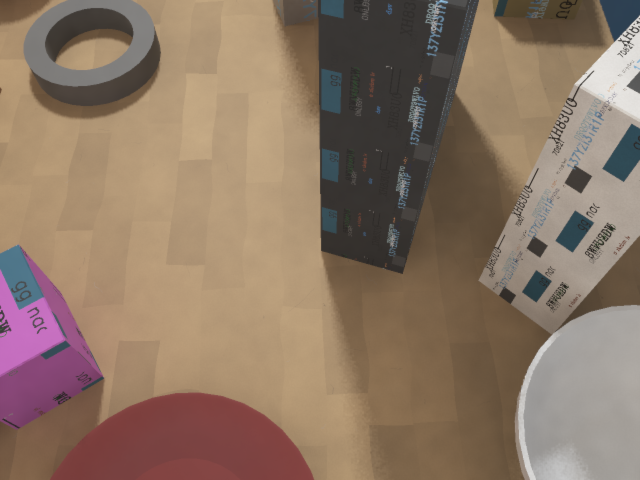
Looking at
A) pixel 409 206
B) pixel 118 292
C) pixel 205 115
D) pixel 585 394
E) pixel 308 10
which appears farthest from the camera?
pixel 308 10

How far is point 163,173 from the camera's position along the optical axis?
1.656 feet

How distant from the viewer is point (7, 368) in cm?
35.0

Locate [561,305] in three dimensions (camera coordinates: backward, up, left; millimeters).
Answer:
(-403, -42, -155)

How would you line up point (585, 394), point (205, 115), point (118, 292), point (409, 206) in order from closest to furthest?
point (409, 206) → point (585, 394) → point (118, 292) → point (205, 115)

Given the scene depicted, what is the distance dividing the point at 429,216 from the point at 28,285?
28.4 centimetres

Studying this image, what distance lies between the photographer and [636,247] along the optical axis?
0.469m

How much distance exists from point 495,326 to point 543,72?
0.823 feet

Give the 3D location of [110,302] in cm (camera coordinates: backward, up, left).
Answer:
(-45.0, -4.5, 15.0)

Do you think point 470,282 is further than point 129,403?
Yes

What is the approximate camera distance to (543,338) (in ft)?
1.424

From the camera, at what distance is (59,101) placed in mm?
543

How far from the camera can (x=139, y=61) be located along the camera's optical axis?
53.3 cm

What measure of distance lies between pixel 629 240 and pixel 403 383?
171mm

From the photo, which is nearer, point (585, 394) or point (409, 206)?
point (409, 206)

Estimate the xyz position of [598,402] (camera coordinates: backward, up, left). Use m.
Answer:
(-0.407, -0.105, -0.180)

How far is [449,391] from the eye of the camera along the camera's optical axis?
0.416 m

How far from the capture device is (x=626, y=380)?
40.6 cm

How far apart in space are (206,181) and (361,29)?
253 millimetres

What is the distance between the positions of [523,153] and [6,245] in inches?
16.17

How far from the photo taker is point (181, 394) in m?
0.396

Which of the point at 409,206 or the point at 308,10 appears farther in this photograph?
the point at 308,10

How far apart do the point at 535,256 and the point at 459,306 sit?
0.078 meters
